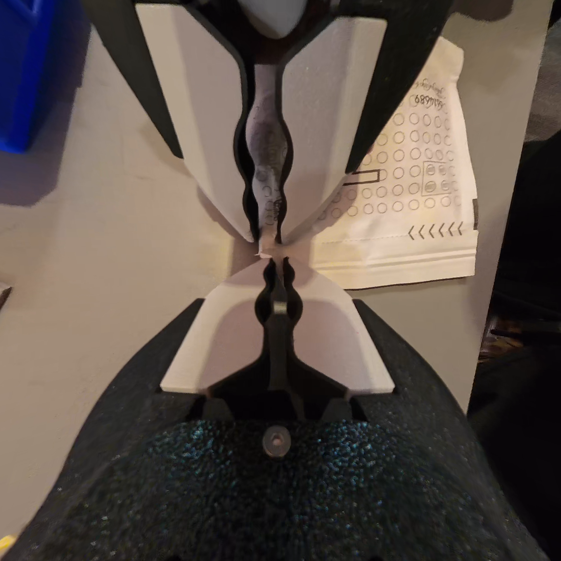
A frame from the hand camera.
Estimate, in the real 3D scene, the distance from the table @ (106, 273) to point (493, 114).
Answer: 27.3 centimetres.
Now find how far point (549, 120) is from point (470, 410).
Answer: 164.6 centimetres.
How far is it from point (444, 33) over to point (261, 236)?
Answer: 19.0 centimetres.
